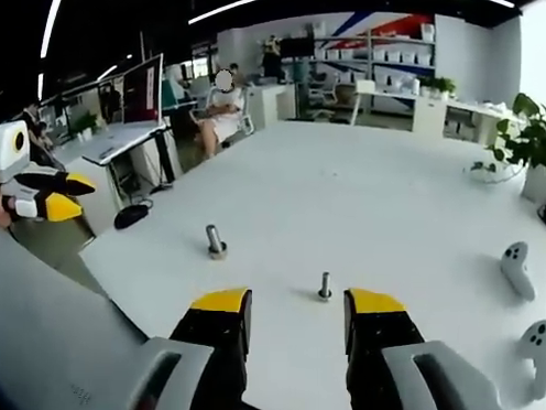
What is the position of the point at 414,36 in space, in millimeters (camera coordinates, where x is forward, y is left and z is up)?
(3469, -3136, 3725)

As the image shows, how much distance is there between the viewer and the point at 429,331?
0.765 feet

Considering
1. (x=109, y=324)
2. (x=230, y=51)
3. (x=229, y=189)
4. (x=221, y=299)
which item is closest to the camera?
(x=221, y=299)

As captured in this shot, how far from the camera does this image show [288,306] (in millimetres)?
317

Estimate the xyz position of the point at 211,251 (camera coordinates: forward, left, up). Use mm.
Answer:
(410, 111, -86)

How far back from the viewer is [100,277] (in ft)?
1.24

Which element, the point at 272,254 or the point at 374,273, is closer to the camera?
the point at 374,273

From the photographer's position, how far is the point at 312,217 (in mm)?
491

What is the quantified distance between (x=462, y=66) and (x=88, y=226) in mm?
6659

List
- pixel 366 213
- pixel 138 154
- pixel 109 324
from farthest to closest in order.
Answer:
pixel 138 154, pixel 366 213, pixel 109 324

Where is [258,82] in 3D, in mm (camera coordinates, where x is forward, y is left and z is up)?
(4616, 357, 2686)

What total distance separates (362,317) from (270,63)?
525.5 cm

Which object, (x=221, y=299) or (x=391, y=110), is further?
(x=391, y=110)

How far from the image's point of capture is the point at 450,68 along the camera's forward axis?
323.5 centimetres

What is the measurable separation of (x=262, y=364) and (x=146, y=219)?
0.46 meters

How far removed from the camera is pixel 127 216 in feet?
1.75

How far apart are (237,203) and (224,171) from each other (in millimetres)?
220

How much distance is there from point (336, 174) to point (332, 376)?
1.754 ft

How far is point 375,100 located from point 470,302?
505.8 cm

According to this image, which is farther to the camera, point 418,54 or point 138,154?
point 418,54

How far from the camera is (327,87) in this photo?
4.45 m

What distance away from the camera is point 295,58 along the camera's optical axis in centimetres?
398.0

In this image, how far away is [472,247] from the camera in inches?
13.07
